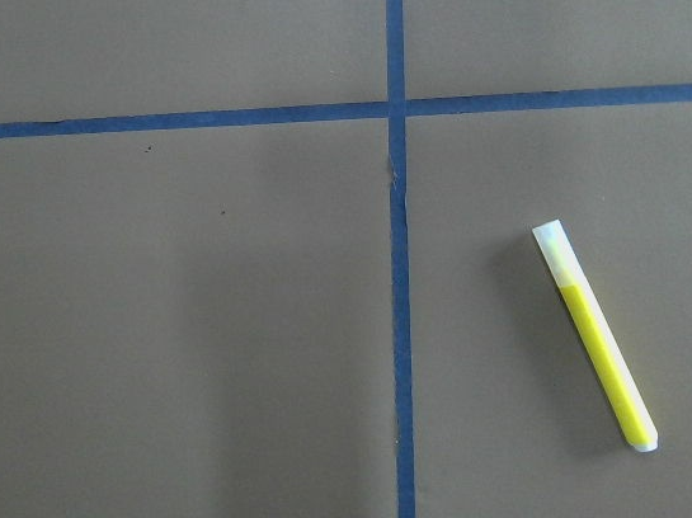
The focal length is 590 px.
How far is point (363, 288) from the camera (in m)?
0.353
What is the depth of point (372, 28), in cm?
36.0
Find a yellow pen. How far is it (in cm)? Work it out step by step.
Position in the image: (596, 338)
Opposite edges: (546, 224), (648, 451)
Size in the image = sqrt((648 - 546)^2 + (451 - 224)^2) = 249 px
True size ≈ 13.3 cm
Depth = focal length * true size / size in the image = 590 * 13.3 / 249 = 31.5 cm
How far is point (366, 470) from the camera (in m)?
0.347
